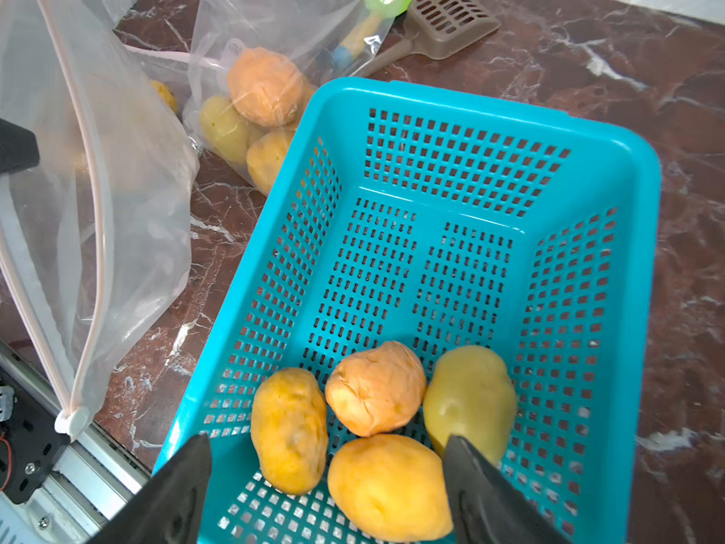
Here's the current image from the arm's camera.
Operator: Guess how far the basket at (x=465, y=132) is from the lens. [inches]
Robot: 10.9in or so.
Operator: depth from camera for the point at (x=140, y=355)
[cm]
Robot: That's 30.6cm.
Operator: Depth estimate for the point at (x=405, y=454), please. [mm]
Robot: It's 226mm away.
